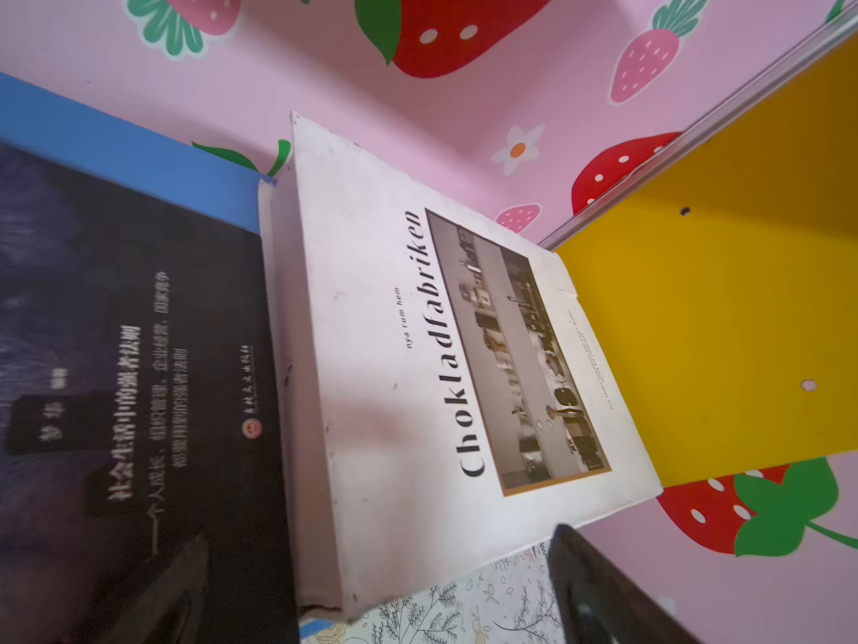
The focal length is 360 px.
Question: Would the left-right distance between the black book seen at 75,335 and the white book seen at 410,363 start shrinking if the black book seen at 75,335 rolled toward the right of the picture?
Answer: Yes

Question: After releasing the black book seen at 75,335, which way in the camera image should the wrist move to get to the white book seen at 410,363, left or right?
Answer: Right

